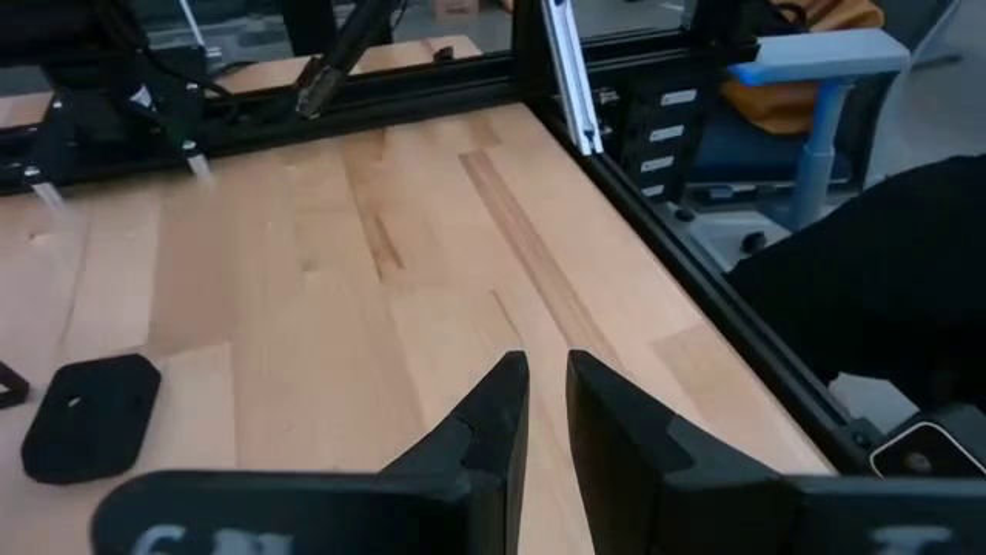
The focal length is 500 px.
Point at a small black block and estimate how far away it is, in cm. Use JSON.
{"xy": [83, 440], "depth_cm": 23.5}
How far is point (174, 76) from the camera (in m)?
0.423
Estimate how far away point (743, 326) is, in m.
0.314
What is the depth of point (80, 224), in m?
0.369
